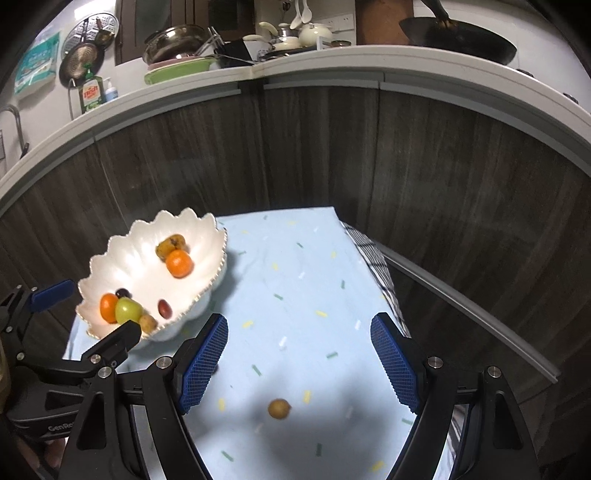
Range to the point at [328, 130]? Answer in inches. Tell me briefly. From where the picture was taken, the point at [328, 130] is about 16.2 in away.
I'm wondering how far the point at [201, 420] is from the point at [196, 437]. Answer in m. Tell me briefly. The point at [196, 437] and the point at [201, 420] sit about 0.023 m from each other.
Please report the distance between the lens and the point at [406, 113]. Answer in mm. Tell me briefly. The point at [406, 113] appears at a camera distance of 274 mm.
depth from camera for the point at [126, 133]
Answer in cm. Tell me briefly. Along the camera's viewing axis, the point at [126, 133] is 34.8 cm out.
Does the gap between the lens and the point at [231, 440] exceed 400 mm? No
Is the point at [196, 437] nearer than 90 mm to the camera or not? No
